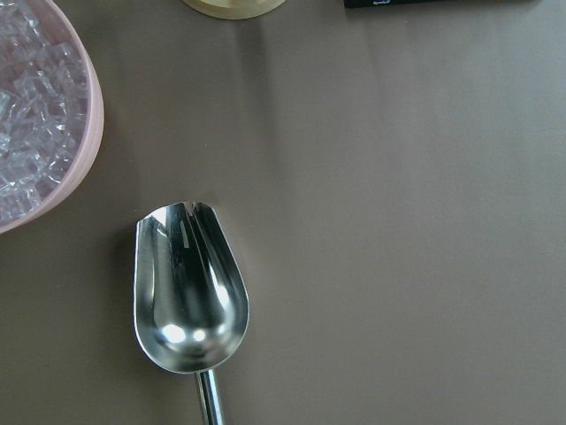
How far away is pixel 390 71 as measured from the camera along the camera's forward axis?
15.60 inches

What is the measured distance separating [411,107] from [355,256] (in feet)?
0.506

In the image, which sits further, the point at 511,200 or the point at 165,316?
the point at 511,200

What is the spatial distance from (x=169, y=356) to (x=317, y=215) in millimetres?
181

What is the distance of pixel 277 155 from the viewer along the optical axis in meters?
0.391

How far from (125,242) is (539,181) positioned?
0.404 metres

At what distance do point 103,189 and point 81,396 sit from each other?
0.636 feet

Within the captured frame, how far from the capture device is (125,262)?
0.383 metres

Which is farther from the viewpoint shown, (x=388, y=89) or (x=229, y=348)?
(x=388, y=89)

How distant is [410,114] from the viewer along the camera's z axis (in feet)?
1.301

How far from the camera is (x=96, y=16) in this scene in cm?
38.4

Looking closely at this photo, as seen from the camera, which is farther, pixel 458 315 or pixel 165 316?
pixel 458 315

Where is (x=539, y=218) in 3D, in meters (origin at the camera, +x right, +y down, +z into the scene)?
(0.251, 0.007, 0.401)

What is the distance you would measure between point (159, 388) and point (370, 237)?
0.800 ft

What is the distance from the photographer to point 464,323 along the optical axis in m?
0.396

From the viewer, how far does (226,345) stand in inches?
13.95

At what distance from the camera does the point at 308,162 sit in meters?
0.392

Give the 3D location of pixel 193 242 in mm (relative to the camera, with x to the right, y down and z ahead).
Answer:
(-82, 28, 369)

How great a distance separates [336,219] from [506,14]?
0.263 meters

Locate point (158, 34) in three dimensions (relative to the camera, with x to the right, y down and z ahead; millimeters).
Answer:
(-119, -167, 387)

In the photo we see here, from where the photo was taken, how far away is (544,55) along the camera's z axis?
40.3 centimetres
